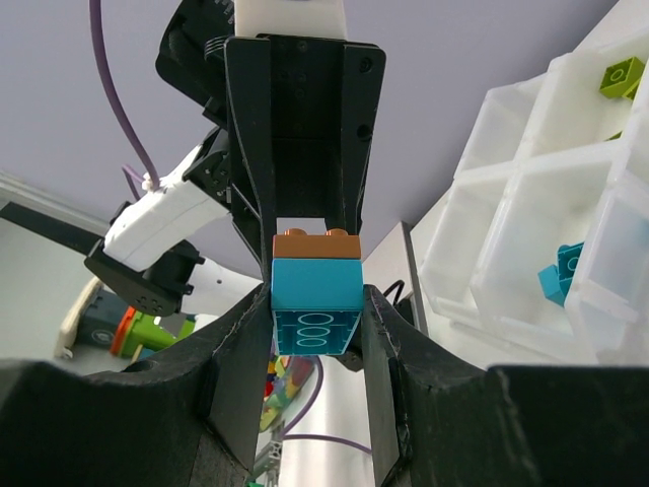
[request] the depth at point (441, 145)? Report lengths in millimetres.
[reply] approx. 713 mm
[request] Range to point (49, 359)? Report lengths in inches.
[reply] approx. 91.8 in
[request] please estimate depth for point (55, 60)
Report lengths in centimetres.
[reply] approx. 61.8 cm
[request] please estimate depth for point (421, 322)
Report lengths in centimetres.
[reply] approx. 61.6 cm
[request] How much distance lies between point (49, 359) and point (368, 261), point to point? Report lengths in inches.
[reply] approx. 93.3 in
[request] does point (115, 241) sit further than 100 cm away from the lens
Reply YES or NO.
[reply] NO
